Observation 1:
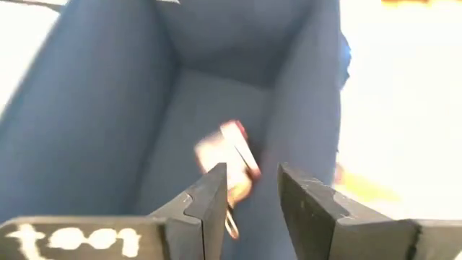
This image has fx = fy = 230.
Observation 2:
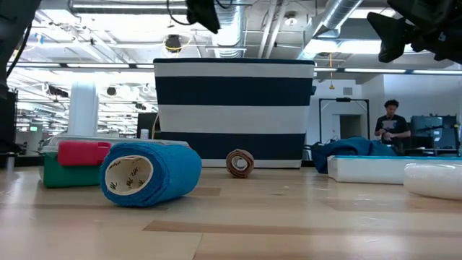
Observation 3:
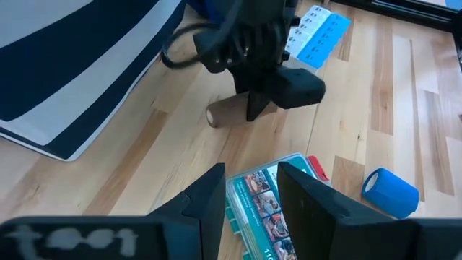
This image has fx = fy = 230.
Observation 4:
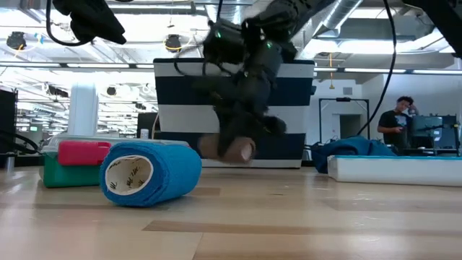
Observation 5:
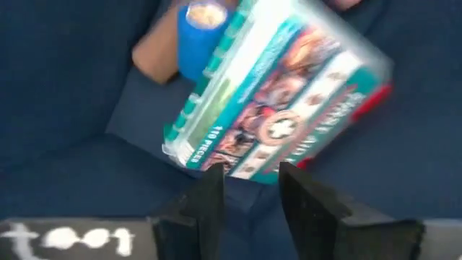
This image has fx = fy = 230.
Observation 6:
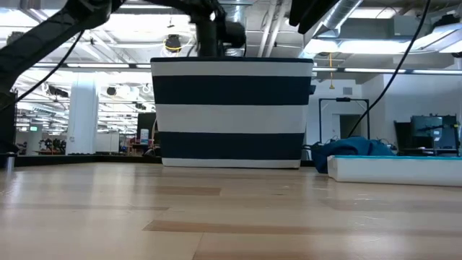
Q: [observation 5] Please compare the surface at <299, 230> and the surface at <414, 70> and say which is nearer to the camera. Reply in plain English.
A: Closer: the surface at <299, 230>
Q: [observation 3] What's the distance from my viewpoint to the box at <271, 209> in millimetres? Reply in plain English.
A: 264mm or so.
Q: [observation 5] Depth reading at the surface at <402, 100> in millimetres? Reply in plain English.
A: Roughly 150mm from the viewpoint.
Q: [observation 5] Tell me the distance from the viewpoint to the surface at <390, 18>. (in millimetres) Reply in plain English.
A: Estimated at 190mm.
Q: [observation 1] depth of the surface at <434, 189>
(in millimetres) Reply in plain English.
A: It's 383mm away.
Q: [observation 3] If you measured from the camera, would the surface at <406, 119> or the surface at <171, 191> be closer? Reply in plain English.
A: The surface at <171, 191> is the nearer one.
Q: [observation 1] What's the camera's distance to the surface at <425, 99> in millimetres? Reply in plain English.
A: 425mm.
